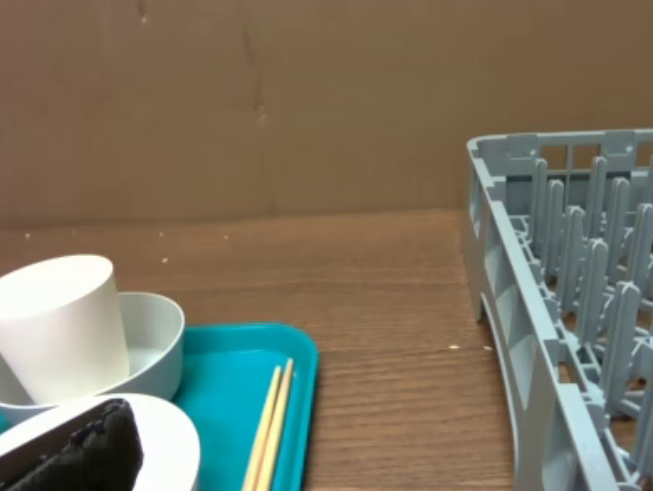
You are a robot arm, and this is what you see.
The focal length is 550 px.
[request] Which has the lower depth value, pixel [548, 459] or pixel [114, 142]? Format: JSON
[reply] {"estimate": "pixel [548, 459]"}
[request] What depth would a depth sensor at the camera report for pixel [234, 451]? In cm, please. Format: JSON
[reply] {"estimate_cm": 33.1}
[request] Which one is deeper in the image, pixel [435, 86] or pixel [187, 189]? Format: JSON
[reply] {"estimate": "pixel [187, 189]"}
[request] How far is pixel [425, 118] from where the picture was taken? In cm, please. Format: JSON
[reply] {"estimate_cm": 57.8}
